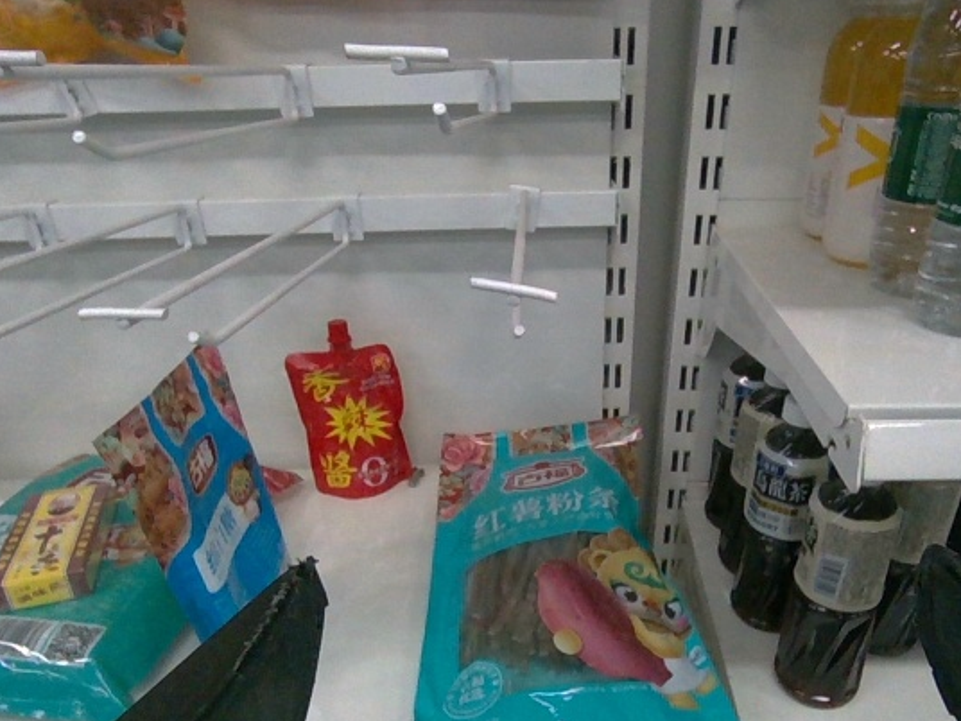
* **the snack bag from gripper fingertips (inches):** 16
